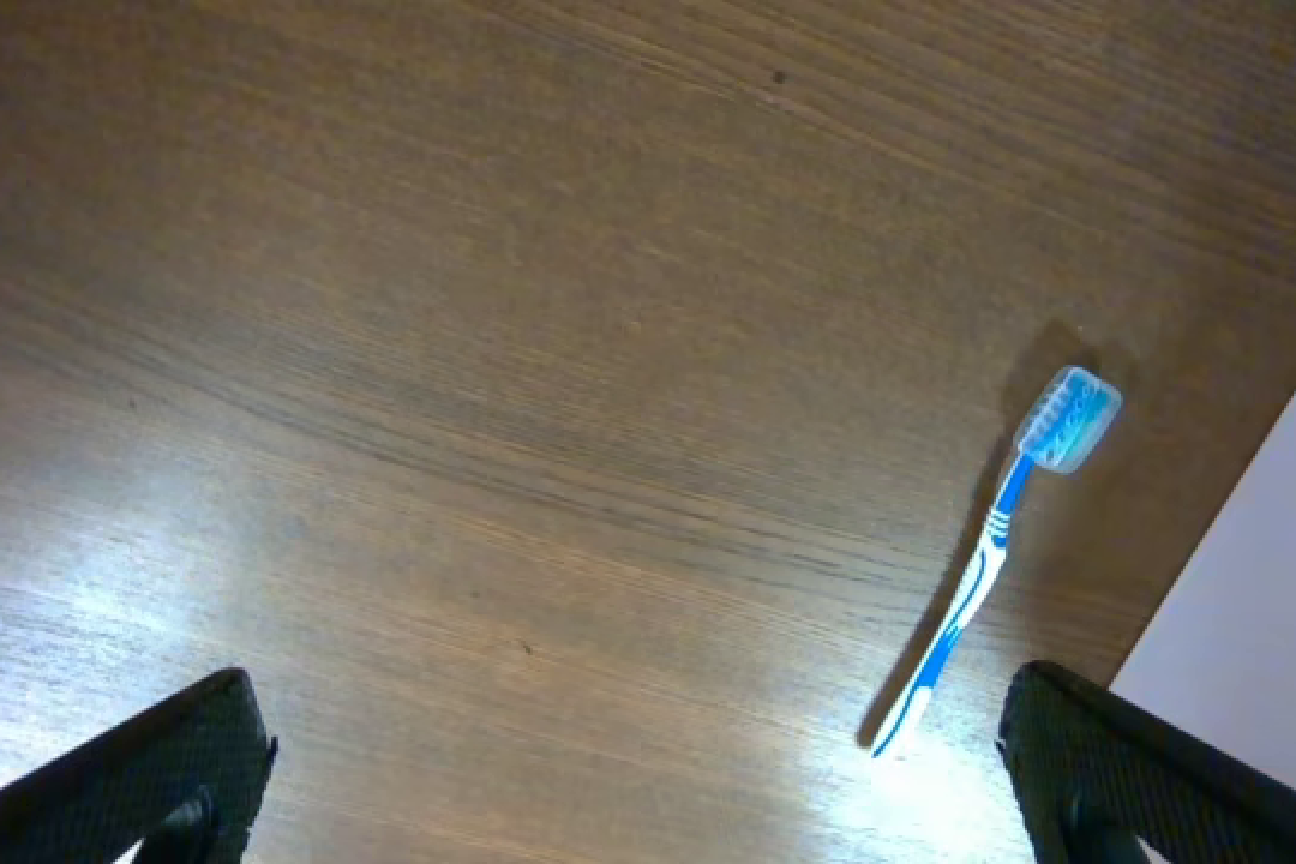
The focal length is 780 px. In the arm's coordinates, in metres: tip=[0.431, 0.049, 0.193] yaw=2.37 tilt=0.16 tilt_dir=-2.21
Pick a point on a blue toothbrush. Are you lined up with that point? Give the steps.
Blue toothbrush: at (1076, 409)
Where the gripper would land: (653, 362)
Offset right in the image ≈ 0.153 m
Offset up in the image ≈ -0.012 m
Image right, in the arm's axes = (cos(yaw), sin(yaw)) = (cos(2.37), sin(2.37)) = (-0.717, 0.697)
Image up, in the arm's axes = (-sin(yaw), cos(yaw)) = (-0.697, -0.717)
Move = offset right · image right + offset up · image up = 0.153 · (-0.717, 0.697) + (-0.012) · (-0.697, -0.717) = (-0.101, 0.115) m
Goal = tip + move = (0.431, 0.049) + (-0.101, 0.115) = (0.330, 0.164) m
Length of the move = √((-0.101)² + 0.115²) = 0.153 m
Lined up (within 0.02 m)? 0.153 ≥ 0.02, so no
